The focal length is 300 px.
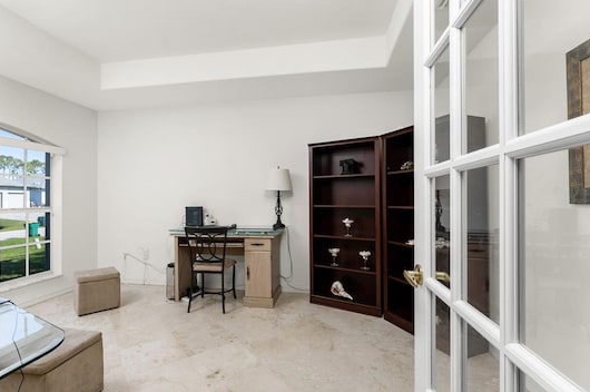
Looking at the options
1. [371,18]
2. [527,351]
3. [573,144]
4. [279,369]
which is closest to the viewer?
[573,144]

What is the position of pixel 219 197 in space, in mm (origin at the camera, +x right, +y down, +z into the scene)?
(-1060, 19, 4090)

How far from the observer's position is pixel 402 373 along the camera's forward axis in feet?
6.94

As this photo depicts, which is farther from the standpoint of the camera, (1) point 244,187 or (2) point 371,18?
(1) point 244,187

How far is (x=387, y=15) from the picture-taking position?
2690 millimetres

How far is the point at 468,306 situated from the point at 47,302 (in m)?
4.41

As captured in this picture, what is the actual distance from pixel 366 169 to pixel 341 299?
1530mm

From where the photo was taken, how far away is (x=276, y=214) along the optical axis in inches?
156

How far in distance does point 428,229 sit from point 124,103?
4312mm

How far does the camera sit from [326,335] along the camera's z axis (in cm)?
268

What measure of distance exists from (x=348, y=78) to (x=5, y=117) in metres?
3.78

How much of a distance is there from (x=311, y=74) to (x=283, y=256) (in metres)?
2.26

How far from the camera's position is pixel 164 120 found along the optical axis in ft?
13.7

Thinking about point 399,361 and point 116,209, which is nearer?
point 399,361

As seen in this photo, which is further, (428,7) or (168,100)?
(168,100)

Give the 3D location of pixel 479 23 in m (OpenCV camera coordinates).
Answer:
(0.38, -0.36, 0.64)

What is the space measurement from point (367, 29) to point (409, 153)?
130cm

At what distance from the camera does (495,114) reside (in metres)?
0.58

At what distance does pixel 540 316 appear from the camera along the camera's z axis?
0.52 meters

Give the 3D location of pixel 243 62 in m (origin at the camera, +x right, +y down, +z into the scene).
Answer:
(-0.58, -1.46, 3.22)

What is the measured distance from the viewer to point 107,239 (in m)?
4.27

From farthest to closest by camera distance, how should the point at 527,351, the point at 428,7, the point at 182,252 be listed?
the point at 182,252
the point at 428,7
the point at 527,351

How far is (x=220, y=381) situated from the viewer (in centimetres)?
197
